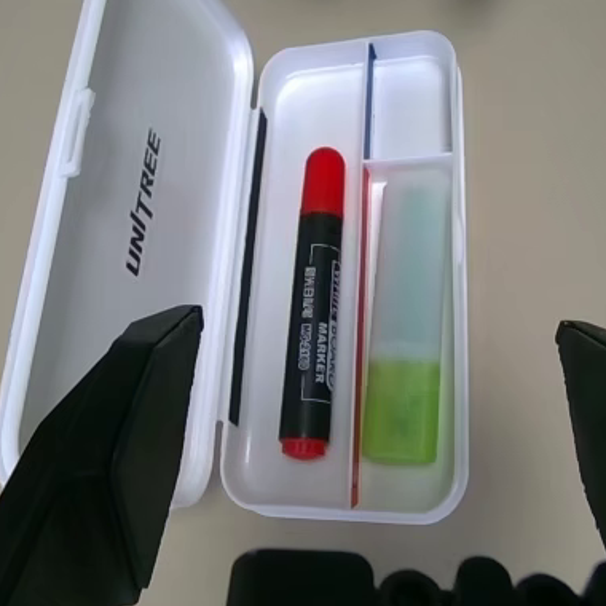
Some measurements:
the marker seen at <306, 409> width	1.7cm
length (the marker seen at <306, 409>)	12.4cm
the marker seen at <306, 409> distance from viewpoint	22.0cm
